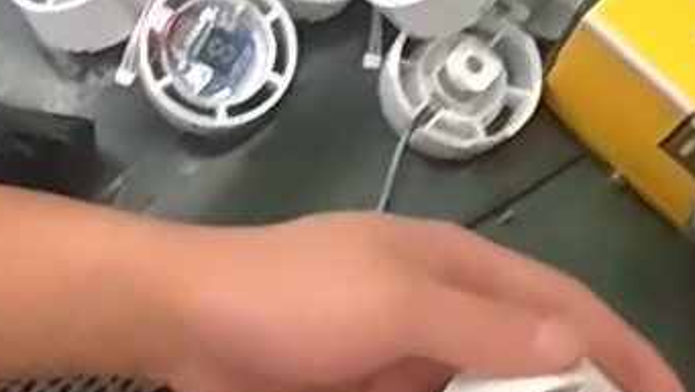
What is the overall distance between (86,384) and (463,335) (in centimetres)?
14.6

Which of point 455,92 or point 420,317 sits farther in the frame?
point 455,92

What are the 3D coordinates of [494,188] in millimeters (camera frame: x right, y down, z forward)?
(54, -3, 428)

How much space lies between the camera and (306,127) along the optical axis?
1.411 ft

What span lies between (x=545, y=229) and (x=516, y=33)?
7.3 cm

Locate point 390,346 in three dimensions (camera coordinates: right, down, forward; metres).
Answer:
(0.012, 0.040, 0.314)

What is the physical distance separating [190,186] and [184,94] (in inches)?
1.56

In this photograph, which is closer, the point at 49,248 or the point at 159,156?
the point at 49,248

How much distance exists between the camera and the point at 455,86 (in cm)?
40.8

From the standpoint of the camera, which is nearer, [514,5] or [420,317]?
[420,317]

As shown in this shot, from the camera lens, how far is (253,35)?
400 millimetres

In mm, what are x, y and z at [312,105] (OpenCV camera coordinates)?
(-13, -35, 434)

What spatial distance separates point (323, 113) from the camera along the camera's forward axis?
43.2 centimetres

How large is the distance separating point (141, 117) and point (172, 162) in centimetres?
2.0

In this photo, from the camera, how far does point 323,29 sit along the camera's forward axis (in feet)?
1.445

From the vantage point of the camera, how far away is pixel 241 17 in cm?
40.3

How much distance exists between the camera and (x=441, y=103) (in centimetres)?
41.7

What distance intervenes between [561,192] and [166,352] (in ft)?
0.539

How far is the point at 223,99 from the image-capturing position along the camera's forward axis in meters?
0.397

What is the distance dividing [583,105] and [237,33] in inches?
5.11

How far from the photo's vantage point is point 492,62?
0.405 metres
